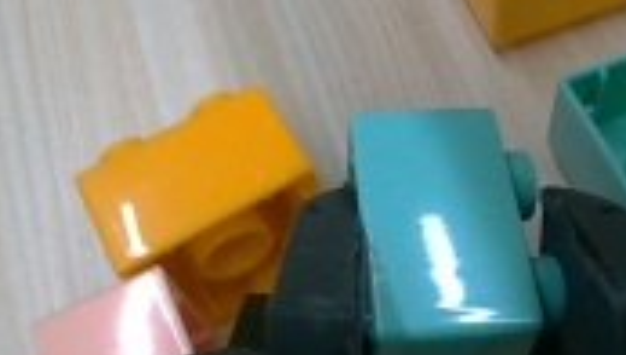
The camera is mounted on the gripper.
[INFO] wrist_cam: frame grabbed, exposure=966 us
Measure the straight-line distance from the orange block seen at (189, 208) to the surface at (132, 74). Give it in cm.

6.3cm

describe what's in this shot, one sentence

Black gripper fingers hold a glossy teal toy brick above a pale wood-grain surface, with orange, pink and green pieces around it.

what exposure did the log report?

966 us

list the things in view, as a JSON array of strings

["teal brick", "orange brick lying on its side", "pink block", "green hollow block", "yellow-orange block", "black gripper fingers", "pale wood-grain surface"]

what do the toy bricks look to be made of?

shiny plastic

